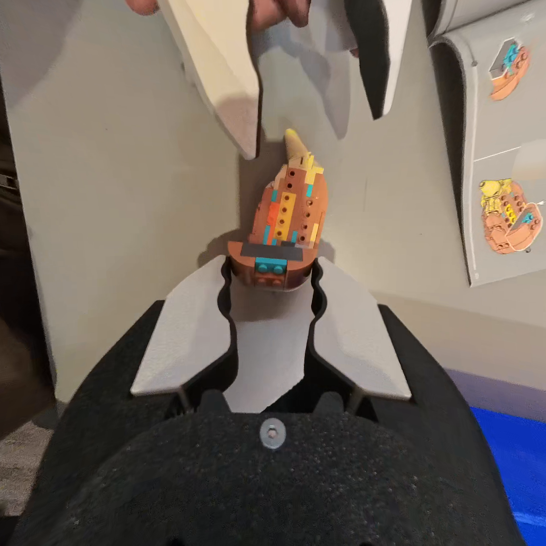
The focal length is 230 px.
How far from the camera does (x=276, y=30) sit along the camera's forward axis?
16.5 cm

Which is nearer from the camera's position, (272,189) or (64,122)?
(272,189)

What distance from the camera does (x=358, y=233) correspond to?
7.37 inches

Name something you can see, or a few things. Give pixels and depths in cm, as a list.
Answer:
- lego model (292, 206): 15.6 cm
- instruction booklet (502, 165): 16.1 cm

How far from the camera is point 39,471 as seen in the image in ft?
0.155

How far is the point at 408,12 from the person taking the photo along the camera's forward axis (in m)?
0.089

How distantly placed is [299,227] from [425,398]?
0.389 ft

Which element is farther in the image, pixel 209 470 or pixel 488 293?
pixel 488 293

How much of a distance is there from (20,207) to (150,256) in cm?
12.6

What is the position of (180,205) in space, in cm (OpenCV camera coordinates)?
(-7.8, -5.7, 19.2)

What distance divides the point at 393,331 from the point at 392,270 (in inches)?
4.95

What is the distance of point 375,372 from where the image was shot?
67mm

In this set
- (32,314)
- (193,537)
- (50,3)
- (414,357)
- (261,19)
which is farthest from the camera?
(32,314)

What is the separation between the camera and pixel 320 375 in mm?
72

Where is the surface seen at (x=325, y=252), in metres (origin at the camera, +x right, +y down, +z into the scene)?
(0.044, -0.017, 0.192)

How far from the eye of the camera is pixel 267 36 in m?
0.166

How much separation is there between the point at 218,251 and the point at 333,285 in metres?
0.122

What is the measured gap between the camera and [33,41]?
17.6 cm
